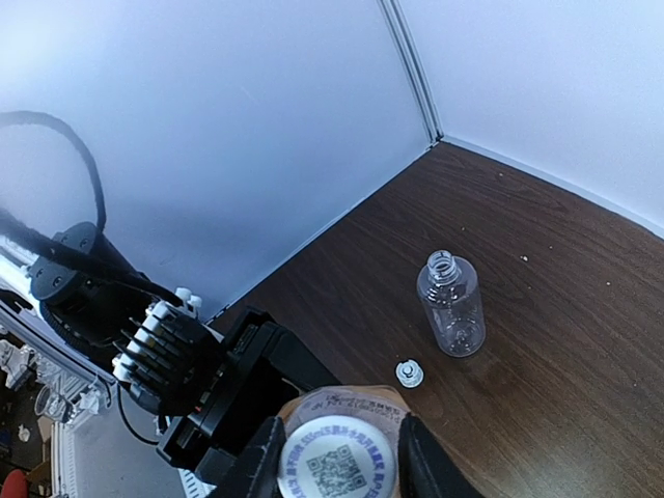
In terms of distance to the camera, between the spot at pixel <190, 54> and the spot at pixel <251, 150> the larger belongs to the spot at pixel <251, 150>.
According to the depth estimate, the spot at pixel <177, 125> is fifty-four centimetres from the camera.
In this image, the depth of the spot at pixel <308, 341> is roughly fifty-six centimetres.
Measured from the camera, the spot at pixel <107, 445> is fifty-five centimetres away.
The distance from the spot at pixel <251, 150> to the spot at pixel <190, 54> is twenty-two centimetres.
